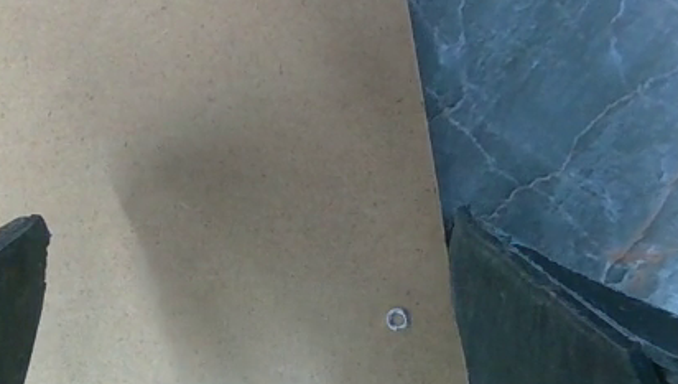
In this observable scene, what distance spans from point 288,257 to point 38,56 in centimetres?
8.2

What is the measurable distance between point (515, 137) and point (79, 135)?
104mm

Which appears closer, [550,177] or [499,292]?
[499,292]

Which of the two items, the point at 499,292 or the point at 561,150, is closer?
the point at 499,292

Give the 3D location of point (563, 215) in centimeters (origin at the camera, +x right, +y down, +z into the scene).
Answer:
(4.6, 0.4, 15.3)

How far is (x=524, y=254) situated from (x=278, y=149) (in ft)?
0.213

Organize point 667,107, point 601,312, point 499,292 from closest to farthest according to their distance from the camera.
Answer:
1. point 601,312
2. point 499,292
3. point 667,107

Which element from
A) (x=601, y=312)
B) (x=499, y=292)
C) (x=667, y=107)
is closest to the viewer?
(x=601, y=312)

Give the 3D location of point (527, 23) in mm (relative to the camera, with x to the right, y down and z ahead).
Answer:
(39, -35, 152)

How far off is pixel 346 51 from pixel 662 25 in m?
0.063

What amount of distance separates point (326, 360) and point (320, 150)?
0.048 meters

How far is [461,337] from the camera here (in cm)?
14.5

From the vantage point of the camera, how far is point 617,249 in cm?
15.2

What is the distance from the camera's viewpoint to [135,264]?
173mm

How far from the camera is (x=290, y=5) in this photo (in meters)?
0.162

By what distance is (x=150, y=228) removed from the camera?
0.172m

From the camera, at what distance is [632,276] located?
0.152 m

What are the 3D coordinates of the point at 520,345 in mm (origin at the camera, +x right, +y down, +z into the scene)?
(27, 23, 112)

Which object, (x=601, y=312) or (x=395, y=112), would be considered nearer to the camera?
(x=601, y=312)

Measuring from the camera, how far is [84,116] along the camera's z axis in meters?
0.173

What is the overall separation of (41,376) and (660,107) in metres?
0.158

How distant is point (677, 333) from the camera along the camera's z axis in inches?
3.60

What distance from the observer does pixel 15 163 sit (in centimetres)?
17.7
